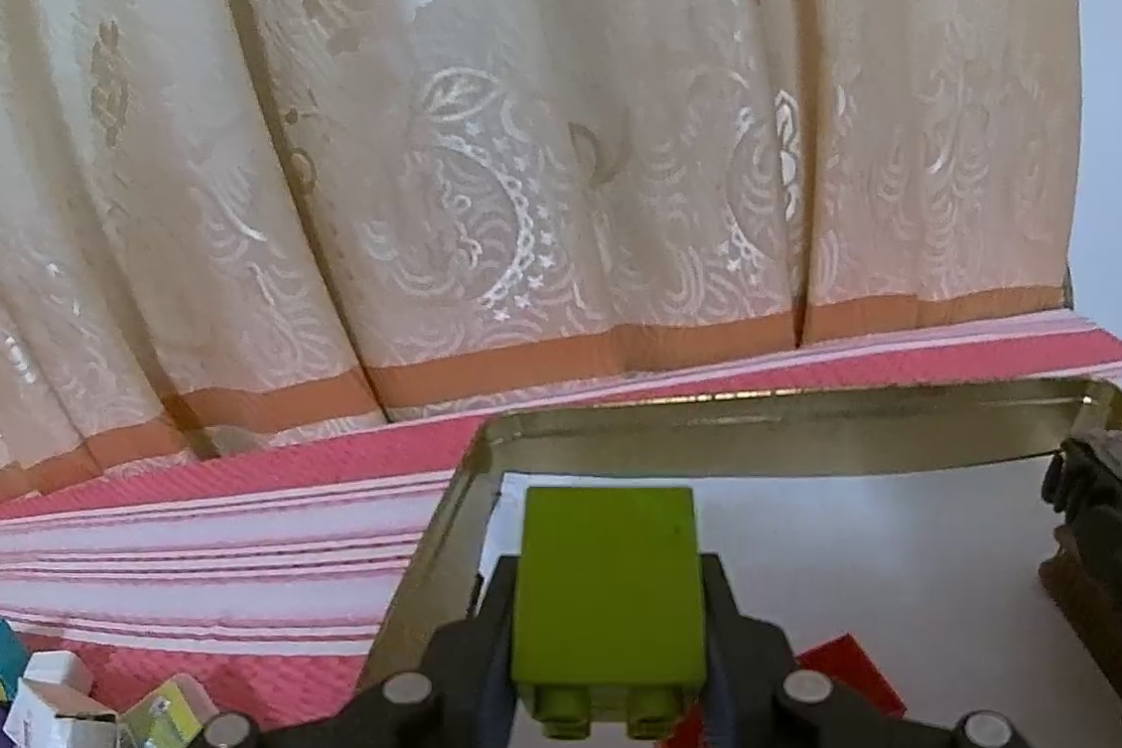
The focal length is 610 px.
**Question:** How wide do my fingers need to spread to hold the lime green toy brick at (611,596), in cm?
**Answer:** 3.2 centimeters

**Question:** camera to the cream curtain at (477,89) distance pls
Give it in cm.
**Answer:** 26.9 centimeters

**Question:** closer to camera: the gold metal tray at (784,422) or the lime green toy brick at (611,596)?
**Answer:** the lime green toy brick

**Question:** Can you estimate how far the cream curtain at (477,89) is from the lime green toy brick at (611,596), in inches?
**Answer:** 10.6 inches

